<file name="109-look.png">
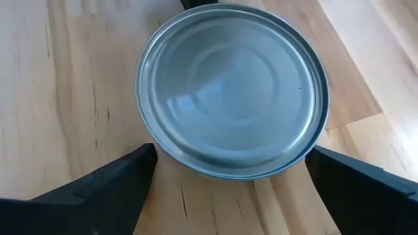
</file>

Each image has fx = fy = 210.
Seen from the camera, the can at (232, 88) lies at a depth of 9.1 centimeters.
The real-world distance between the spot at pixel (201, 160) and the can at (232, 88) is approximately 3.3 centimeters.
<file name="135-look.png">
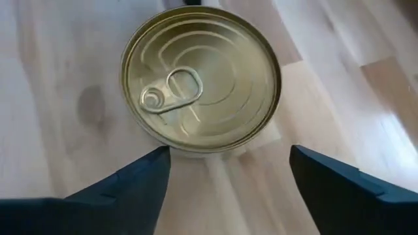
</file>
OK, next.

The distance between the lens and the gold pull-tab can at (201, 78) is 11.9 centimeters.
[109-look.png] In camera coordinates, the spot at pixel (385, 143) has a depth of 11.6 centimeters.
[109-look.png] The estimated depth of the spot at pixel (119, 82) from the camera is 11.0 centimeters.
